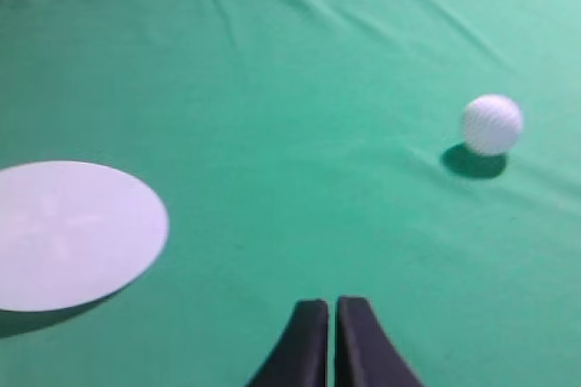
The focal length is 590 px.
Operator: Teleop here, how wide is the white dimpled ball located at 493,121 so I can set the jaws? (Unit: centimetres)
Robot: Somewhere near 3.7 cm.
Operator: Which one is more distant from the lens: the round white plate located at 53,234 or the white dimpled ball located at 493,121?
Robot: The white dimpled ball is further.
